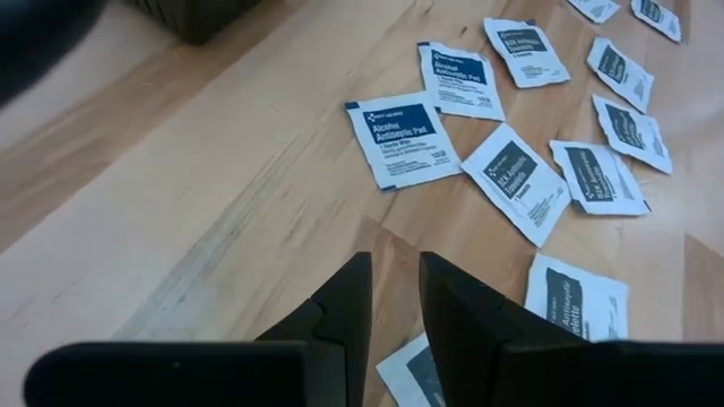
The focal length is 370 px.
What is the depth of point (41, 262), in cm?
11.7
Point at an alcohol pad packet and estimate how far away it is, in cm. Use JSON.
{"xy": [411, 154], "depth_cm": 18.2}
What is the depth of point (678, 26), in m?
0.343
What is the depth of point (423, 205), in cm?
17.1
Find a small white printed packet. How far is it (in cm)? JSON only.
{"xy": [622, 74], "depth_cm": 27.4}
